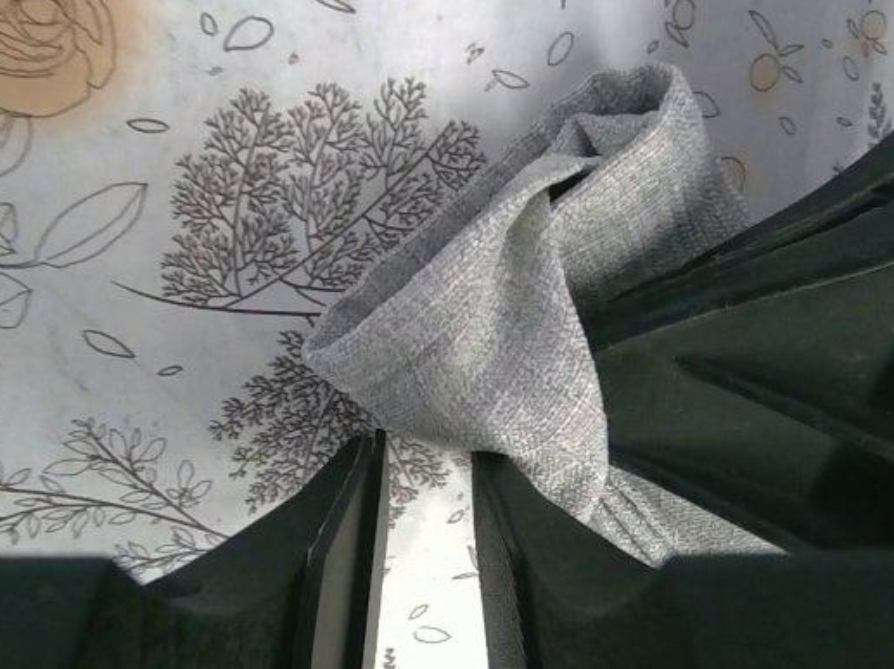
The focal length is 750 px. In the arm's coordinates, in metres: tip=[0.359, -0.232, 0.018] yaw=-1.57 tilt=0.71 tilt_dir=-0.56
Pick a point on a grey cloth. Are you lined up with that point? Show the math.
Grey cloth: at (448, 343)
Where the gripper would land if it went straight down: (410, 431)
Error right in the picture ≈ -0.003 m
Error up in the picture ≈ 0.026 m
Picture right, in the arm's axes = (cos(yaw), sin(yaw)) = (cos(-1.57), sin(-1.57)) = (0.001, -1.000)
Picture up, in the arm's axes = (-sin(yaw), cos(yaw)) = (1.000, 0.001)
Move = error right × picture right + error up × picture up = -0.003 × (0.001, -1.000) + 0.026 × (1.000, 0.001) = (0.026, 0.003) m
Goal = tip + move = (0.359, -0.232) + (0.026, 0.003) = (0.385, -0.229) m
Distance to move = √(0.026² + 0.003²) = 0.026 m
Lined up (within 0.02 m)? 0.026 ≥ 0.02, so no
